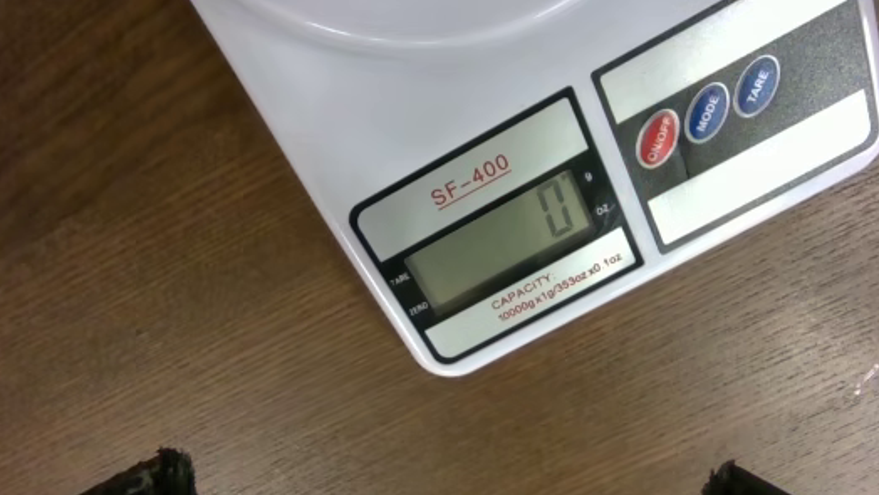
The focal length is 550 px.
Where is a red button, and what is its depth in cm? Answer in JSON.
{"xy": [656, 140], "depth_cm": 14.8}
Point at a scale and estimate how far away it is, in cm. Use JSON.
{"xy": [537, 140], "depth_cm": 14.5}
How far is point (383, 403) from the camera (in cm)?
18.8
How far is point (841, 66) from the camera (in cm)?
14.4
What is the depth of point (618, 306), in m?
0.18
